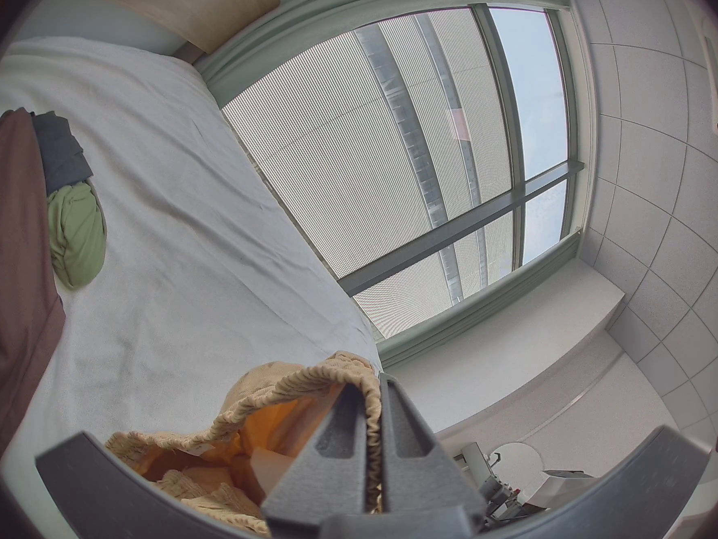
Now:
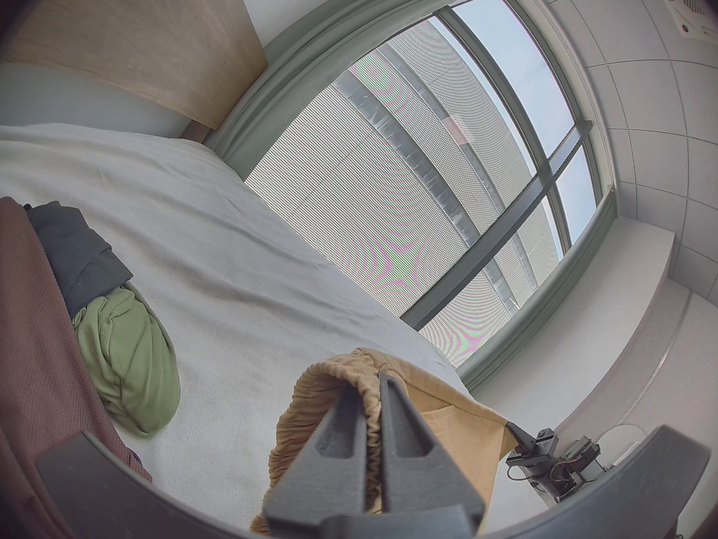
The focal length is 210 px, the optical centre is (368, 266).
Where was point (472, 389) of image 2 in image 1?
[386, 367]
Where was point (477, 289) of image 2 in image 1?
[423, 272]
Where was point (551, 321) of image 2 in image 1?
[481, 326]
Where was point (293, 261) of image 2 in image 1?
[238, 195]
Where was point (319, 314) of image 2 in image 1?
[243, 247]
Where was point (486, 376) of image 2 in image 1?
[403, 358]
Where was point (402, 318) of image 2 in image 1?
[340, 279]
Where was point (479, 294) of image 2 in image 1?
[423, 278]
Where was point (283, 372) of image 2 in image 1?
[186, 279]
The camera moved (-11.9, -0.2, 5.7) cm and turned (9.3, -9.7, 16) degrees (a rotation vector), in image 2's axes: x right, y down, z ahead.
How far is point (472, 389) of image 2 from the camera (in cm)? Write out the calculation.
Match in image 1: (386, 367)
Lens distortion: too large to triangulate
Estimated depth: about 161.8 cm
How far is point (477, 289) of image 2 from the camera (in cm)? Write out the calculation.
Match in image 1: (423, 272)
Lens distortion: too large to triangulate
Estimated depth: about 142.8 cm
